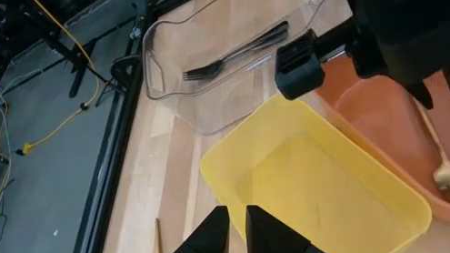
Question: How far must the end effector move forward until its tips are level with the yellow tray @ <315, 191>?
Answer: 19.1 cm.

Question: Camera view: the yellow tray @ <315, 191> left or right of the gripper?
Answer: Right.

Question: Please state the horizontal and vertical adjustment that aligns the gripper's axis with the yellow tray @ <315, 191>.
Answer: 10.3 cm right, 7.8 cm down.

